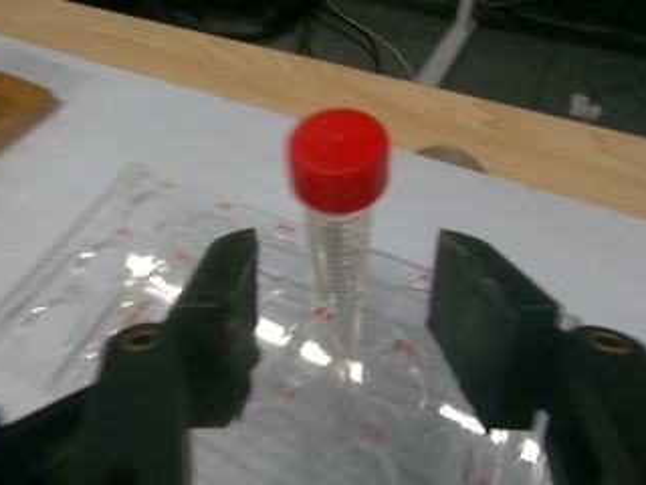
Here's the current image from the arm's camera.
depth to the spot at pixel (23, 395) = 18.2cm
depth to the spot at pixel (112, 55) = 37.3cm
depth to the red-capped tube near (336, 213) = 9.0cm
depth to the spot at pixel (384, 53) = 145.2cm
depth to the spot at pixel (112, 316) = 20.4cm
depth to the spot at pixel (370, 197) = 8.8cm
